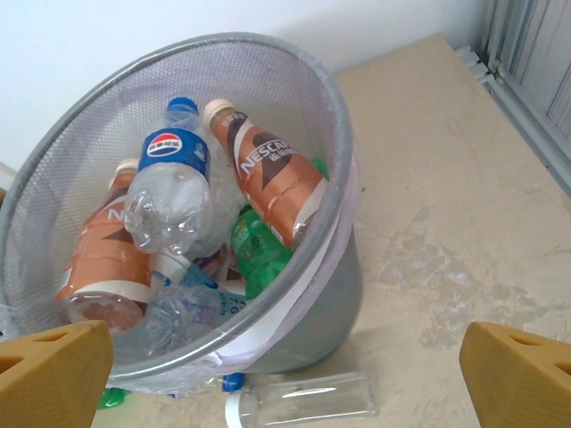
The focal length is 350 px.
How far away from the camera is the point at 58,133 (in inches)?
11.54

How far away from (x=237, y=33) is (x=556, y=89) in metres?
0.453

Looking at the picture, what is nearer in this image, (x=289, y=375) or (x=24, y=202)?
(x=24, y=202)

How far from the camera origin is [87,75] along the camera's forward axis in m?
0.564

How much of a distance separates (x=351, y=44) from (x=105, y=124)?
17.57 inches

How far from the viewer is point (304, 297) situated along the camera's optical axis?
0.178 metres

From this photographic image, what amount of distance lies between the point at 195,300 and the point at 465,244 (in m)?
0.333

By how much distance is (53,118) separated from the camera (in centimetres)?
62.0

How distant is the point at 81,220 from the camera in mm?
312

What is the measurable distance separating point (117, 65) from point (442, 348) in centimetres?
61.0

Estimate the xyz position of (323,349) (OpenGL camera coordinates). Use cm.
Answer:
(4.1, -14.1, -35.9)

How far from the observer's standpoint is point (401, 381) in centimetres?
37.6

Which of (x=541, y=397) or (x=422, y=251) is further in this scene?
(x=422, y=251)

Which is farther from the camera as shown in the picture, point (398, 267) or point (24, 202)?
point (398, 267)

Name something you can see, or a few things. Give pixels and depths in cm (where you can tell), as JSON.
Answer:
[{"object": "white-capped clear bottle", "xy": [304, 399]}, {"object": "brown-labelled bottle", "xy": [268, 174], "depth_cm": 25.9}, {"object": "blue-capped bottle", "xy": [169, 193], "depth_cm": 23.6}]

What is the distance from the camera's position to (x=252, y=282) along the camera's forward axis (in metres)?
0.280

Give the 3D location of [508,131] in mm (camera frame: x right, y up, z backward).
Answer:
(307, 110, -475)

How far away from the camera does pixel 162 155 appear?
25.2 centimetres
